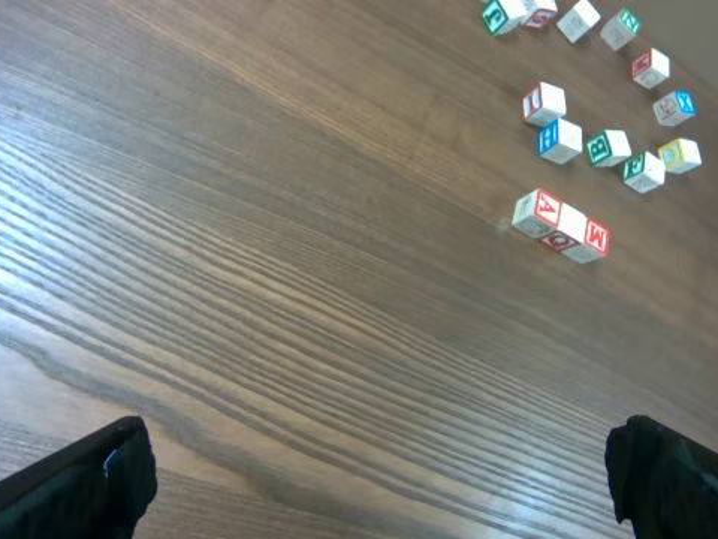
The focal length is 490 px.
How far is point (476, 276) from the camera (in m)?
0.42
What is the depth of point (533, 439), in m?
0.40
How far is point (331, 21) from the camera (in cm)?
42.1
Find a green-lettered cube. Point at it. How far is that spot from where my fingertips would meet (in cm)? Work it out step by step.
Where the fingertips would meet: at (382, 443), depth ≈ 9.5 cm
Green-lettered cube: at (645, 172), depth ≈ 50.8 cm
Forward = object depth - fingertip depth = 50.8 - 9.5 = 41.3 cm
Right of the fingertips ≈ 27.3 cm
Down from the fingertips ≈ -13.7 cm
Distance = sqrt(forward^2 + right^2 + down^2) = sqrt(41.3^2 + 27.3^2 + (-13.7)^2) = 51.4 cm
